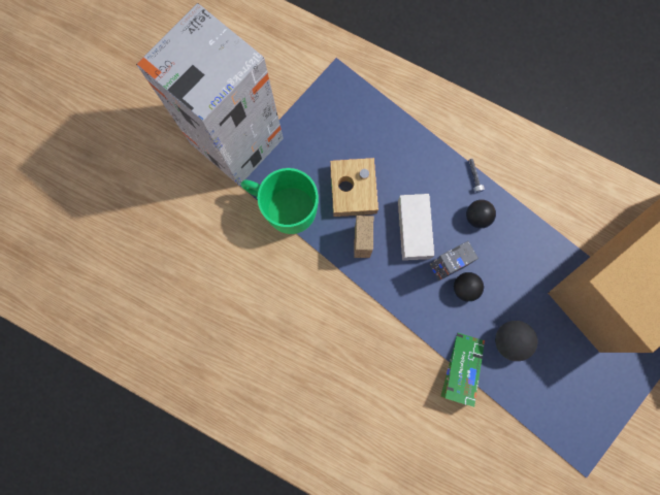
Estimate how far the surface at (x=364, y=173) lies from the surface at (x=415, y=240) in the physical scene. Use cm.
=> 12.3 centimetres
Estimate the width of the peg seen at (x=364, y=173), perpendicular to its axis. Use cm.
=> 1.4 centimetres
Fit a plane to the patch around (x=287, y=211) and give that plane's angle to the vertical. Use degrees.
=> 90 degrees
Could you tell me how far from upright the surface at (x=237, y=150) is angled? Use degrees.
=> 0 degrees
